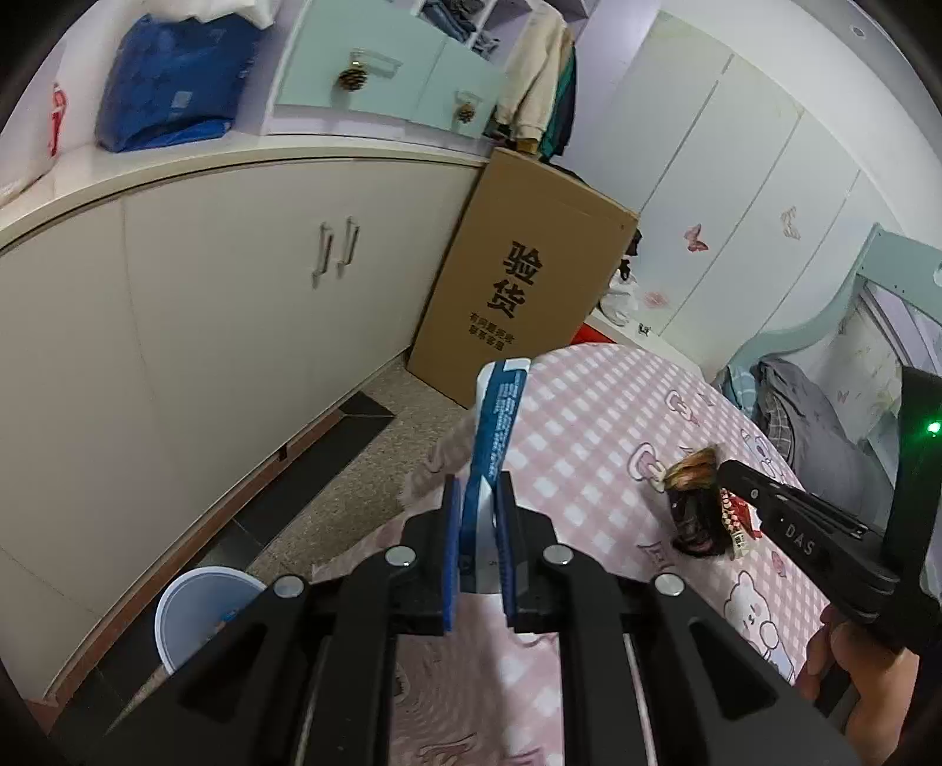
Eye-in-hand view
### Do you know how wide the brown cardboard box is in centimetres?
44.3 cm

